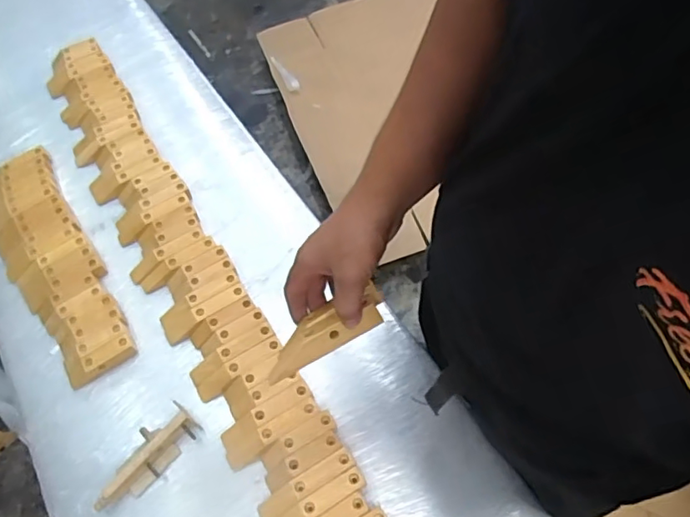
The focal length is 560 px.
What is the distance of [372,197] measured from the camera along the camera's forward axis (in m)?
0.48

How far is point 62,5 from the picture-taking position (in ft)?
3.99

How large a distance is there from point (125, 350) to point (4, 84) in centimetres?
70.5

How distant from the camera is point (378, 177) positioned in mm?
476

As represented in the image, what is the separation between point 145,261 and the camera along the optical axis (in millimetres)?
841

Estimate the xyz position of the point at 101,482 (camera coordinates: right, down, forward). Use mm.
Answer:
(-311, 286, 693)

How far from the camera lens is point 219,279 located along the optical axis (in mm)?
801

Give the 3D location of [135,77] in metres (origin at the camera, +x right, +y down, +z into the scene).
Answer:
(-0.411, -0.354, 1.070)

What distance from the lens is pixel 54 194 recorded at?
36.10 inches

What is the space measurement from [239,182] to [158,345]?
0.32m

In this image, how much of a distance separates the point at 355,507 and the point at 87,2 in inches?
47.02

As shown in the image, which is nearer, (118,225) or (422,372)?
(422,372)

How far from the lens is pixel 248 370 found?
728 millimetres

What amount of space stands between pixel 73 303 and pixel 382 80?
1328 mm

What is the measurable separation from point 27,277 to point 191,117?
1.356ft

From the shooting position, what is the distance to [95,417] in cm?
73.4

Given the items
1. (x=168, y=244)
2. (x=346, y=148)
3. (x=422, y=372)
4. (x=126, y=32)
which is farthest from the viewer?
(x=346, y=148)

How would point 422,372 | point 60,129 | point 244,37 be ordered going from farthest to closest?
point 244,37
point 60,129
point 422,372

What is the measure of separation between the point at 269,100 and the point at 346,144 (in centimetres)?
42.7

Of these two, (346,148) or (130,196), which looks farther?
(346,148)

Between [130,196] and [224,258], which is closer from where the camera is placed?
[224,258]

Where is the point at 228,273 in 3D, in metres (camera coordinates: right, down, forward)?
(-0.172, 0.022, 0.809)

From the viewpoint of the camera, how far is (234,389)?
724 millimetres
